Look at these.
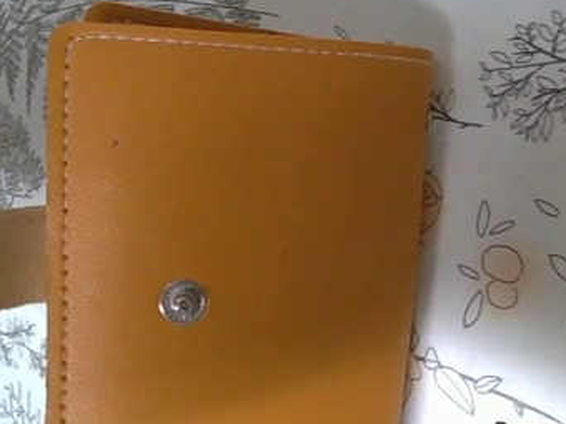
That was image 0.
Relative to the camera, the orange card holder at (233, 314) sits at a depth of 12.9cm.
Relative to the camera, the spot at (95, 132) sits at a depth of 12.0cm.
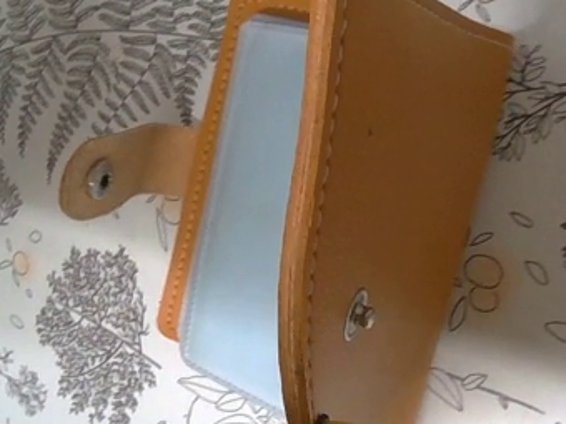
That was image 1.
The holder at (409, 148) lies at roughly 11.0cm from the camera.
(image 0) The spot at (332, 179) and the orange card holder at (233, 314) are 3.3cm apart.
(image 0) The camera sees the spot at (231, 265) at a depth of 12.7cm.
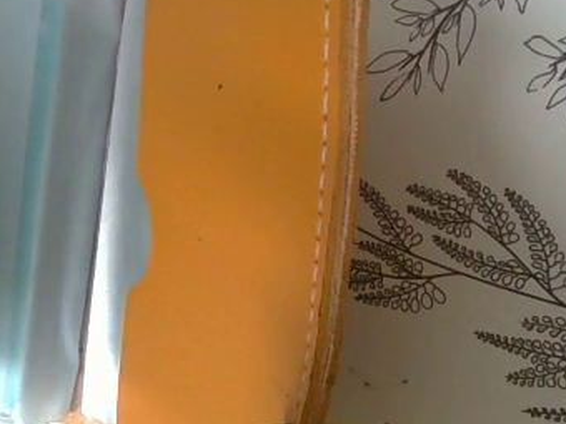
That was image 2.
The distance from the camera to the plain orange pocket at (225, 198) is 10.3cm.
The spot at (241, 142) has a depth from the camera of 10.0cm.
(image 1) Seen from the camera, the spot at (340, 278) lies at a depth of 9.9cm.
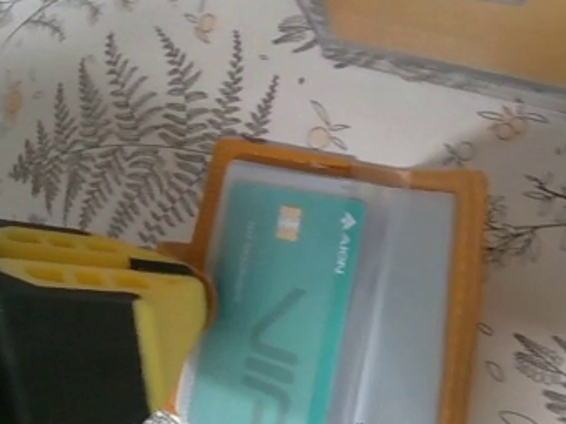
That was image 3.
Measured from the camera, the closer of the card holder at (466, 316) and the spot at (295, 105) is the card holder at (466, 316).
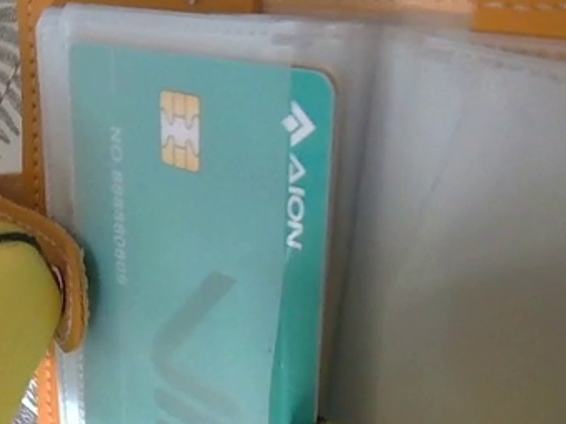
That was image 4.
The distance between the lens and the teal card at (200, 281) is 9.9cm.
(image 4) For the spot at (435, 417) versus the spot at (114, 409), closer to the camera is the spot at (435, 417).
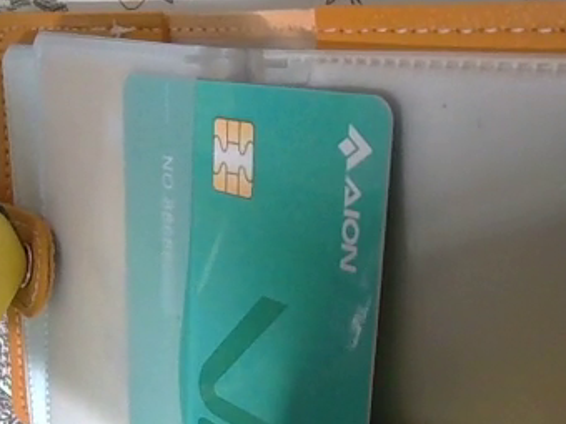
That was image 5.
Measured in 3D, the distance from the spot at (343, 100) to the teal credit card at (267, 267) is 2.8cm.
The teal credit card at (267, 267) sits 9.8cm from the camera.
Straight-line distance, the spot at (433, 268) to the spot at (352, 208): 1.3cm.
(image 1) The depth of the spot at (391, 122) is 10.2cm.
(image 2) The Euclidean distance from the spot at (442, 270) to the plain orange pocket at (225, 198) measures 3.7cm.
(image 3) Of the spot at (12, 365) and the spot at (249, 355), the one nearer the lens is the spot at (12, 365).
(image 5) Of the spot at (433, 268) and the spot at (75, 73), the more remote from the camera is the spot at (75, 73).
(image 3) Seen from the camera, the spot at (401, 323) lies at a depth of 18.9cm.
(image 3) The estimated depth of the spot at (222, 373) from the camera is 21.5cm.
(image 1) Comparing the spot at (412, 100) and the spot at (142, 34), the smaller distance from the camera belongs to the spot at (412, 100).
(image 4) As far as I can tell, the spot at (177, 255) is 10.1cm from the camera.
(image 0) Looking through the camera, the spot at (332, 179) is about 13.0cm away.
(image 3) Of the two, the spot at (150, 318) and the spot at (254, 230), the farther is the spot at (254, 230).
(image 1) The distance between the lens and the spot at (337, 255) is 9.6cm.
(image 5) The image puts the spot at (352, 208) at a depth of 8.8cm.
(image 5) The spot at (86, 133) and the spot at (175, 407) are 5.4cm apart.
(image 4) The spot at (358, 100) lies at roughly 8.4cm from the camera.
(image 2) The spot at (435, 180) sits 10.5cm from the camera.
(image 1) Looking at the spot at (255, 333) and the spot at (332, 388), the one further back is the spot at (255, 333).
